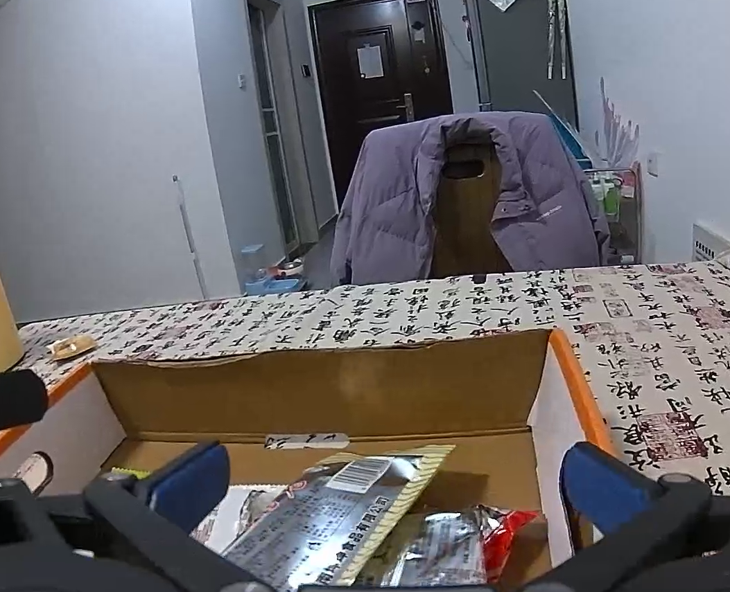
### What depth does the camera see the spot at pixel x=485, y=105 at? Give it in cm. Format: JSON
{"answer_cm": 275.2}

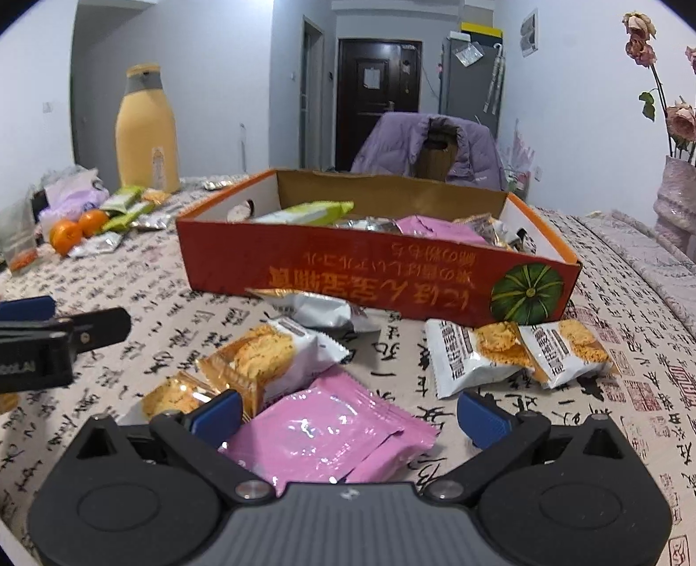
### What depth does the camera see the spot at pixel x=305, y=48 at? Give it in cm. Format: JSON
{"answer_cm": 305.1}

